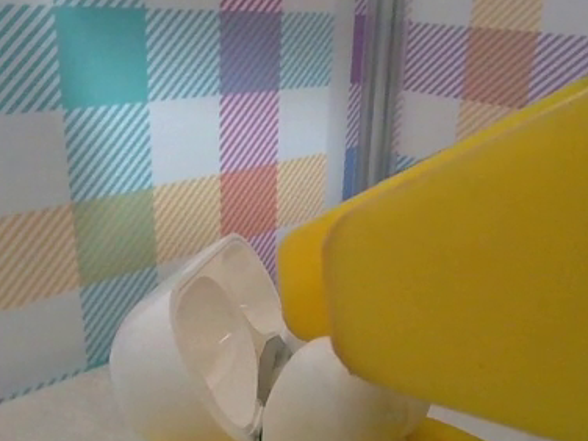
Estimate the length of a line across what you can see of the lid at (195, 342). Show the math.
True size ≈ 2.0 cm
Edges: (154, 291), (259, 422)
Apparent size = √((259 − 154)² + (422 − 291)²) = 168 px
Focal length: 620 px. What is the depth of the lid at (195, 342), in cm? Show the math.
Depth = focal length × true size ÷ apparent size = 620 × 2.0 ÷ 168 = 7.4 cm
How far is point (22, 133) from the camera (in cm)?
52.8
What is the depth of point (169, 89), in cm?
62.3
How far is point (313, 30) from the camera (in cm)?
74.5
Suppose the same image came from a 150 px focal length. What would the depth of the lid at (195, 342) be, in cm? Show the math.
Depth = focal length × true size ÷ apparent size = 150 × 2.0 ÷ 168 = 1.8 cm
